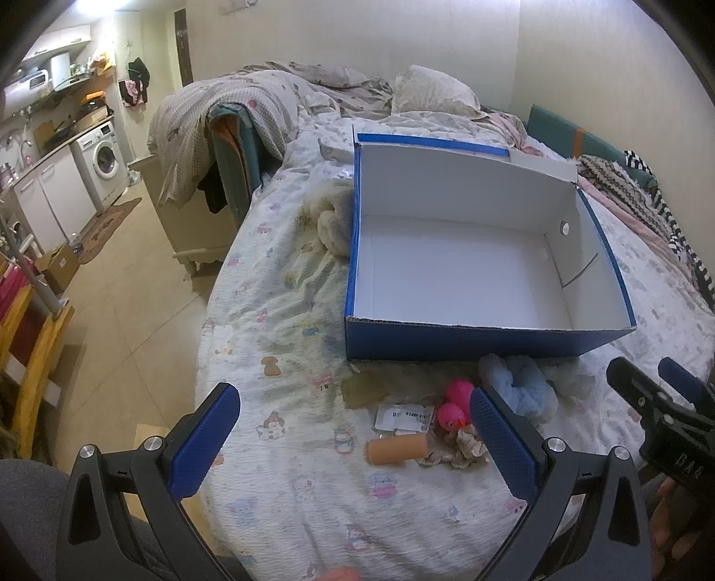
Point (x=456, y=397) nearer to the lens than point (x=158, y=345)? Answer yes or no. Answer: Yes
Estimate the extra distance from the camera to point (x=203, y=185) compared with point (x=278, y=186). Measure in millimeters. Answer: 183
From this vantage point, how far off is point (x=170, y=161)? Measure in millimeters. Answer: 535
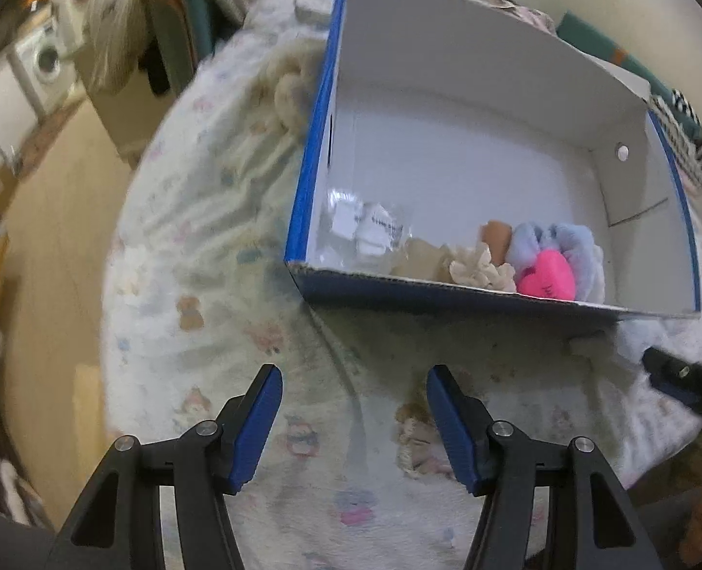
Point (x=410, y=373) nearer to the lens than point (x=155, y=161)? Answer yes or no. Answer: Yes
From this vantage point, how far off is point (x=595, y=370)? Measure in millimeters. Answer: 199
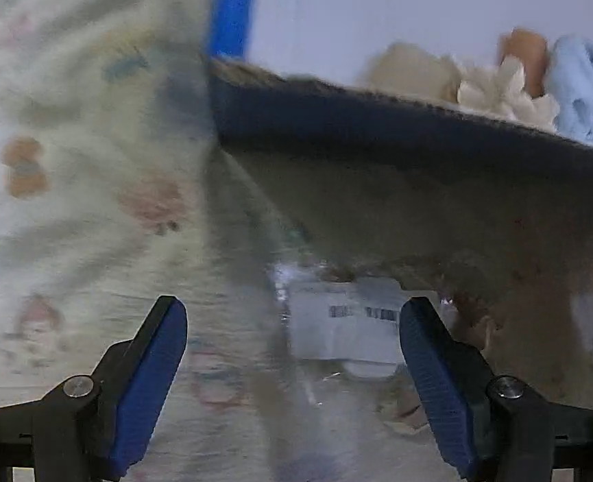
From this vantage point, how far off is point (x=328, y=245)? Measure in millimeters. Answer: 165
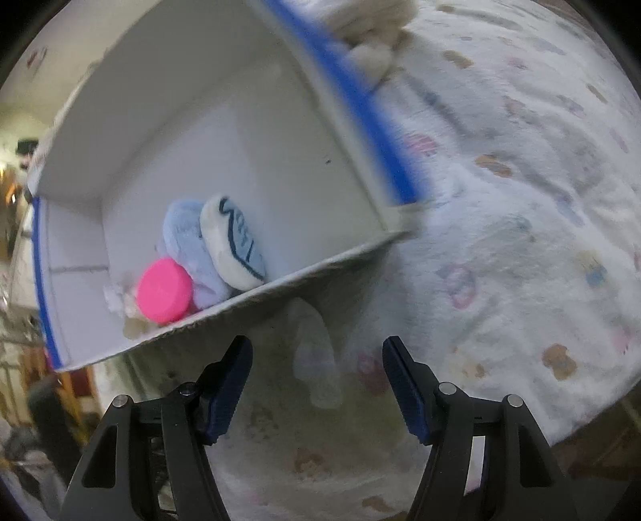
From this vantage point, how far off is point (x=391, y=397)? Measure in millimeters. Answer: 127
